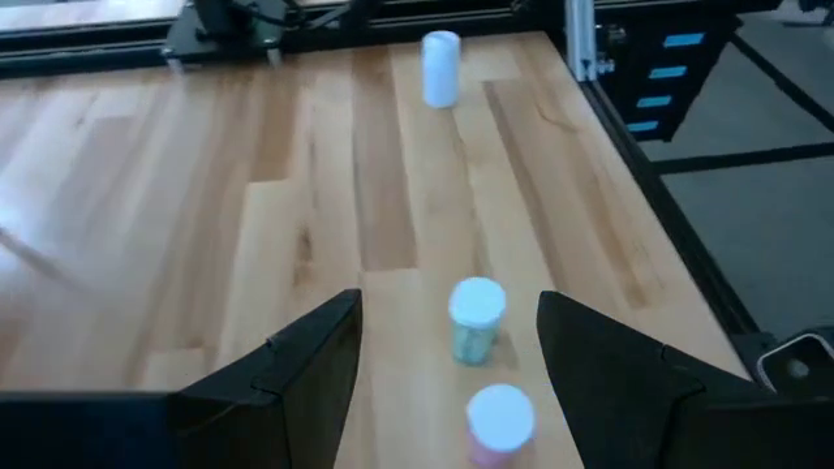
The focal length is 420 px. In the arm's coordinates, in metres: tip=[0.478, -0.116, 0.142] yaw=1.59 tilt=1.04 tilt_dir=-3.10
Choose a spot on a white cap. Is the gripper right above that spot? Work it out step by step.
White cap: at (499, 408)
Spot straight below the gripper: (451, 452)
Offset right in the image ≈ 0.019 m
Offset up in the image ≈ 0.004 m
Image right, in the arm's axes = (cos(yaw), sin(yaw)) = (cos(1.59), sin(1.59)) = (-0.019, 1.000)
Image up, in the arm's axes = (-sin(yaw), cos(yaw)) = (-1.000, -0.019)
Move = offset right * image right + offset up * image up = 0.019 * (-0.019, 1.000) + 0.004 * (-1.000, -0.019) = (-0.004, 0.019) m
Goal = tip + move = (0.478, -0.116) + (-0.004, 0.019) = (0.474, -0.097) m
Length of the move = sqrt((-0.004)^2 + 0.019^2) = 0.019 m
Lined up (within 0.02 m)? 0.019 < 0.02, so yes
